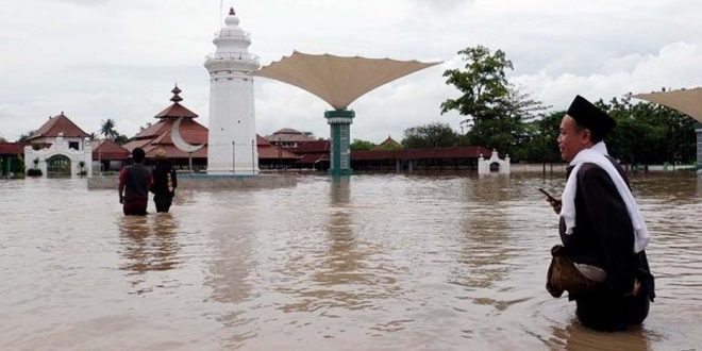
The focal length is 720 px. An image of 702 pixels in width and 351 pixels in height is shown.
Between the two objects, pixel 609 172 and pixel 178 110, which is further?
pixel 178 110

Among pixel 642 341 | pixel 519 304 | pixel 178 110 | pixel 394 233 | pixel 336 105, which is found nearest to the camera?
pixel 642 341

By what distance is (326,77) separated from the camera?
45.8 meters

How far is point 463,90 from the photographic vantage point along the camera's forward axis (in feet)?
210

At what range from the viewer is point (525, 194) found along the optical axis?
2030 centimetres

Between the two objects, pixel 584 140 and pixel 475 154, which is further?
pixel 475 154

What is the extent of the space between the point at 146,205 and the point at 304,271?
6219 millimetres

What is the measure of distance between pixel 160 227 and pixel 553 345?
7663 millimetres

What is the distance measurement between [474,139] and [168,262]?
187 feet

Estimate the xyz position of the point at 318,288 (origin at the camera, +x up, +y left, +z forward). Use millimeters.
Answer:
(-858, 246, 5449)

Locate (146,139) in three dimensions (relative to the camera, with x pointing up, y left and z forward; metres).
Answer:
(2.94, 16.90, 59.41)

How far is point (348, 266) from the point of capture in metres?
6.59

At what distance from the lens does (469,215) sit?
12570 millimetres

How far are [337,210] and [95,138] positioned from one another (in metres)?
67.3

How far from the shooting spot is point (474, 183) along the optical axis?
30.2m

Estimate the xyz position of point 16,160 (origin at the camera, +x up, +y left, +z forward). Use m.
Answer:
(1.17, 25.35, 54.53)

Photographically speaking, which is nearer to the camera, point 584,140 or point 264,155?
point 584,140

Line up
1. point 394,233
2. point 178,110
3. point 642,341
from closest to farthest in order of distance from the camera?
point 642,341 < point 394,233 < point 178,110

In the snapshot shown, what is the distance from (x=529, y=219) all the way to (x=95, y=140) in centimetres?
6714

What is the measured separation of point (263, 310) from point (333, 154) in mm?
41664

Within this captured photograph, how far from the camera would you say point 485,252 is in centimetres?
743

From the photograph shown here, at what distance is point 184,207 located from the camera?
1521 cm

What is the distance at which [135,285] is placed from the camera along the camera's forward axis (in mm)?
5613
